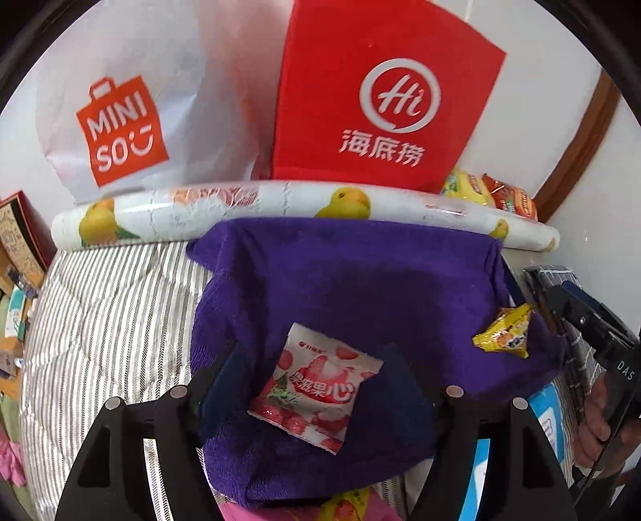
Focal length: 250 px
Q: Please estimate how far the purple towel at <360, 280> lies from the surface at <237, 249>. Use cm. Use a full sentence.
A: A string stretched from the purple towel at <360, 280> to the surface at <237, 249> would measure 11.4 cm.
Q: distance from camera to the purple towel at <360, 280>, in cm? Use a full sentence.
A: Seen from the camera, the purple towel at <360, 280> lies at a depth of 22.8 cm.
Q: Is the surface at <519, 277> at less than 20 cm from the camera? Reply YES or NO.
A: NO
